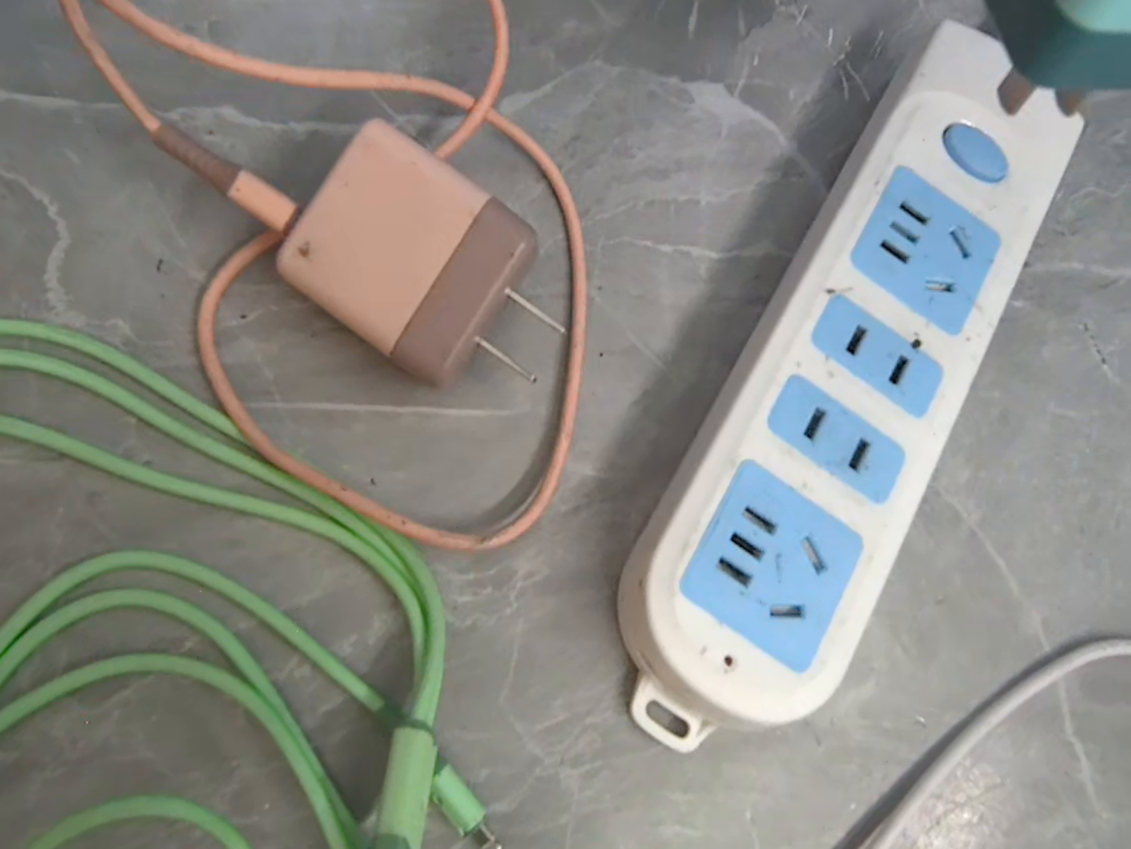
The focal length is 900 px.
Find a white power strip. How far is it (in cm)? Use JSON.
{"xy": [788, 511], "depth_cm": 20.6}
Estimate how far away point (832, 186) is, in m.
0.27
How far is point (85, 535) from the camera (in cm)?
19.7
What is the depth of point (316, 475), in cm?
20.4
